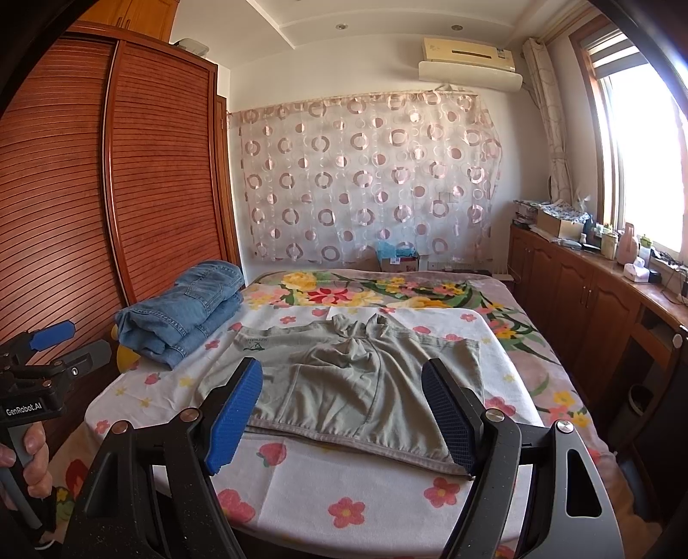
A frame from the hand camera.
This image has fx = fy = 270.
Question: How far away from the viewer does the spot at (x=300, y=185) sit?
A) 16 ft
B) 7 ft
C) 10 ft
Answer: B) 7 ft

Question: How far away from the viewer does the spot at (x=121, y=201) sit?
A) 17 ft
B) 2 ft
C) 9 ft
D) 5 ft
Answer: B) 2 ft

Question: How far away from the viewer does the spot at (x=427, y=281) sit?
A) 4 ft
B) 3 ft
C) 7 ft
Answer: A) 4 ft

Question: How far away from the viewer does the spot at (x=290, y=285) sit?
A) 3 ft
B) 8 ft
C) 13 ft
D) 5 ft
Answer: D) 5 ft

Question: How far away from the viewer does the spot at (x=336, y=273) sit?
A) 10 ft
B) 5 ft
Answer: B) 5 ft

